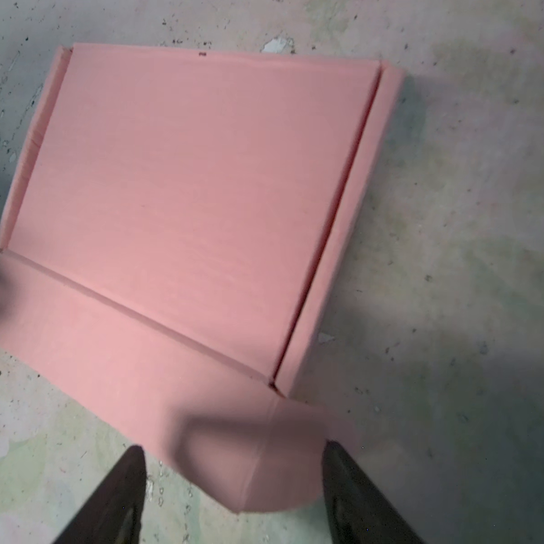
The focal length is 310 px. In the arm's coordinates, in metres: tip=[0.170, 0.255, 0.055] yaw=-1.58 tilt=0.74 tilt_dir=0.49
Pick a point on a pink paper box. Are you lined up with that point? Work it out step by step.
Pink paper box: at (196, 165)
Spot straight below the gripper: (232, 455)
Gap right in the image: about -0.013 m
Gap up in the image: about 0.095 m
Image right, in the arm's axes = (cos(yaw), sin(yaw)) = (cos(-1.58), sin(-1.58)) = (-0.009, -1.000)
Image up, in the arm's axes = (-sin(yaw), cos(yaw)) = (1.000, -0.009)
Move = gap right * image right + gap up * image up = -0.013 * (-0.009, -1.000) + 0.095 * (1.000, -0.009) = (0.095, 0.012) m
Target = tip + move = (0.170, 0.255) + (0.095, 0.012) = (0.265, 0.267) m
Length of the move = sqrt(0.095^2 + 0.012^2) = 0.096 m
Lined up (within 0.02 m)? 0.096 >= 0.02, so no
